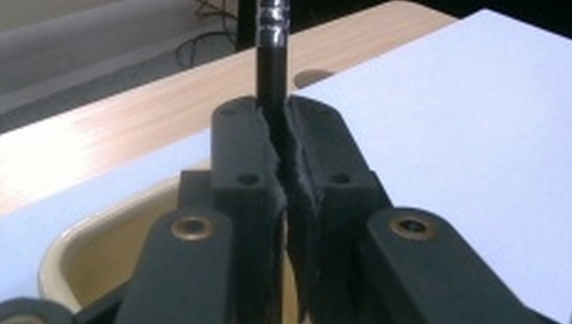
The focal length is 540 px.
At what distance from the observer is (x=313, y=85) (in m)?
0.422

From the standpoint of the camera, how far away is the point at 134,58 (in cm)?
177.7

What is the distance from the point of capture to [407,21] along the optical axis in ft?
1.951

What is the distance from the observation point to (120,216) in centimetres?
13.9

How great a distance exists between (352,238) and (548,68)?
480 mm

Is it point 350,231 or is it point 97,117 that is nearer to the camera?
point 350,231

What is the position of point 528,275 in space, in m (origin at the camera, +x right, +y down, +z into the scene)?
(0.122, 0.057, 0.295)

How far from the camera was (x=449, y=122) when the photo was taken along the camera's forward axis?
403 millimetres

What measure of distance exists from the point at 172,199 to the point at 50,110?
1.483 metres

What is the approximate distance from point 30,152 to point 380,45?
0.344m

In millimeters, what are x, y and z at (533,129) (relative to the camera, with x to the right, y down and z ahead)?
(177, -25, 410)

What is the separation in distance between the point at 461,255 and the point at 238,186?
0.030 metres

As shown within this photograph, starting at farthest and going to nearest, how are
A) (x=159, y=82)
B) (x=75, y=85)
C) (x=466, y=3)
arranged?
(x=75, y=85)
(x=466, y=3)
(x=159, y=82)

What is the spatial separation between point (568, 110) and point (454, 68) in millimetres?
90

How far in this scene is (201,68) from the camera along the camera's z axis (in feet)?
1.517

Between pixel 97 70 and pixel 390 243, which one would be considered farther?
pixel 97 70

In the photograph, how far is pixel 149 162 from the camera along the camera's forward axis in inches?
12.69

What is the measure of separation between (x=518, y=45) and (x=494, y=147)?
0.621ft

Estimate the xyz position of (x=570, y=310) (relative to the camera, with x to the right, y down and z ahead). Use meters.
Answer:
(0.135, 0.070, 0.282)

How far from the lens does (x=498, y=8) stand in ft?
3.539

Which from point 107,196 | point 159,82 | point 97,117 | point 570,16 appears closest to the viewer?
point 107,196

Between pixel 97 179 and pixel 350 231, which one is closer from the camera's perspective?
pixel 350 231

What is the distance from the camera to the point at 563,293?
290 mm
